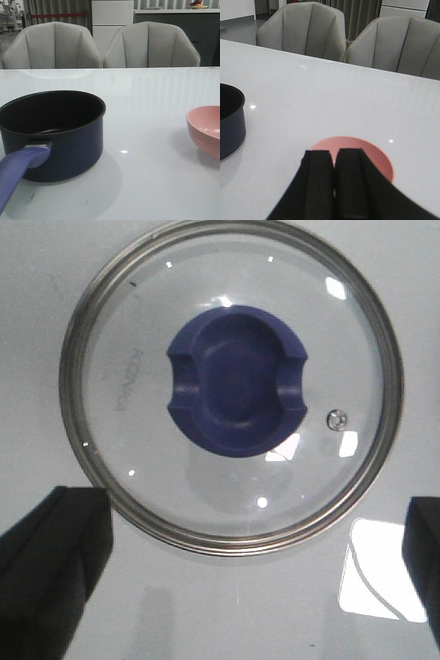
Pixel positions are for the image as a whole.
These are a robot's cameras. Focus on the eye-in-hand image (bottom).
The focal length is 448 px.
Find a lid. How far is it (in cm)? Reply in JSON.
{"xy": [231, 385], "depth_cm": 18.8}
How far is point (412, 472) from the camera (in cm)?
24.5
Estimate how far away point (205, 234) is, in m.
0.236
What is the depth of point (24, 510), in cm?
23.3
